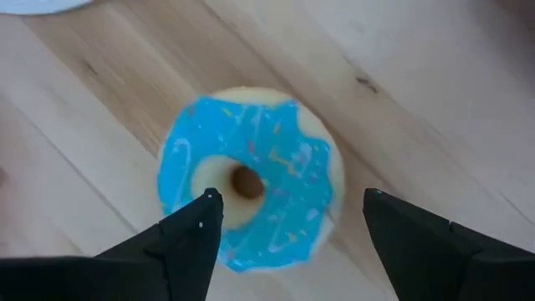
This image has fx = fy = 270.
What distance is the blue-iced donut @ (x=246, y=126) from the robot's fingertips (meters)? 0.034 meters
